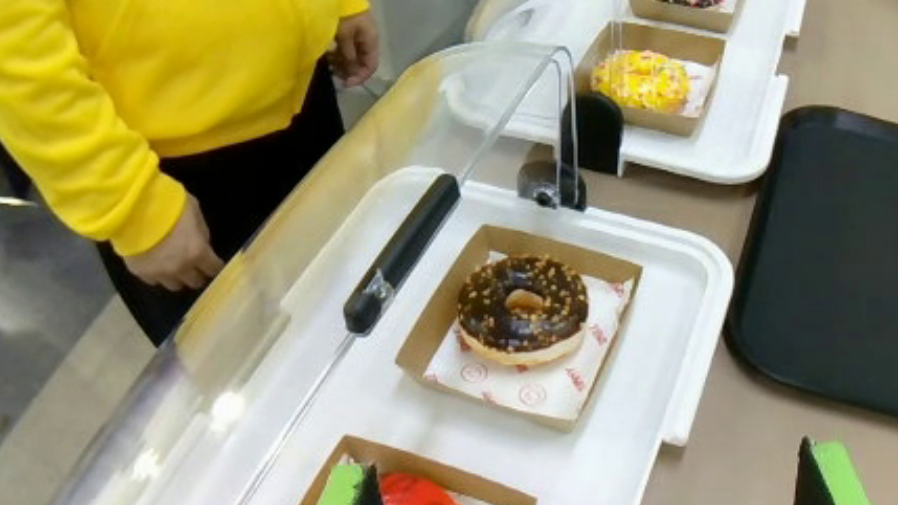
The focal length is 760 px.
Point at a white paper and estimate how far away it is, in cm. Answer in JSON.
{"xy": [553, 388], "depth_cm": 50.7}
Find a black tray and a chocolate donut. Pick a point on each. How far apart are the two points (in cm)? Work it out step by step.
Black tray: pixel (888, 298), depth ~ 55.9 cm
Chocolate donut: pixel (524, 302), depth ~ 53.1 cm
Difference across the image ~ 28.9 cm
Depth difference = 55.9 - 53.1 = 2.8 cm
Straight-line distance = sqrt(difference across the image**2 + depth difference**2) = sqrt(28.9**2 + 2.8**2) = 29.0 cm
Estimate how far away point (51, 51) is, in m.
0.473
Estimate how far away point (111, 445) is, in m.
0.424
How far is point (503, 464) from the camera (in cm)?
47.0
